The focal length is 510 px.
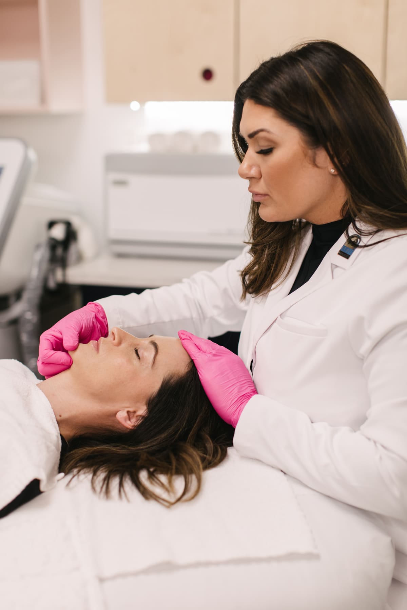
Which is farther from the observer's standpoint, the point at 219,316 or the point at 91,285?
the point at 91,285

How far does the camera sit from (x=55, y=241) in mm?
2066

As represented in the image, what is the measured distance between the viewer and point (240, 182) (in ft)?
6.80

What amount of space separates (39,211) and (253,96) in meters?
1.32

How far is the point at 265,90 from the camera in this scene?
101 cm

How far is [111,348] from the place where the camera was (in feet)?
3.96

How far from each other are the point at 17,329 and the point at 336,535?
1.56 meters

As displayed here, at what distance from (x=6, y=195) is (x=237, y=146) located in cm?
105

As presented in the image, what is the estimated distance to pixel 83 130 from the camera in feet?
8.58

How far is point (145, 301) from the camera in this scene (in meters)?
1.44

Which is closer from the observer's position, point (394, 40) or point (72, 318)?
point (72, 318)

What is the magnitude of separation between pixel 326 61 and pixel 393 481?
76 centimetres

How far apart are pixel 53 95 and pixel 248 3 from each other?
0.94 meters

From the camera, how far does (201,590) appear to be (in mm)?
812

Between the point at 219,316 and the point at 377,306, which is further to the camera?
the point at 219,316

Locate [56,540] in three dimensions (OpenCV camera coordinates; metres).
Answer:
(-0.24, 0.39, 0.85)

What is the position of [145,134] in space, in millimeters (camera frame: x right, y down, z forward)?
(-286, -837, 2527)

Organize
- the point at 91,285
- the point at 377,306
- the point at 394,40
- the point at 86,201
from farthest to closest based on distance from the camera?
the point at 86,201 → the point at 91,285 → the point at 394,40 → the point at 377,306

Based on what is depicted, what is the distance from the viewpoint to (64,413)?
115 centimetres

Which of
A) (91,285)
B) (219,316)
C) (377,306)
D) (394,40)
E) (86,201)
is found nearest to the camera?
(377,306)

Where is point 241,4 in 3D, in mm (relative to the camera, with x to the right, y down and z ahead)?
(145, -1145, 1960)

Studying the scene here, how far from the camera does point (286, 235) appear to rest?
1.27 meters

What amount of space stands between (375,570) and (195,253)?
1.55m
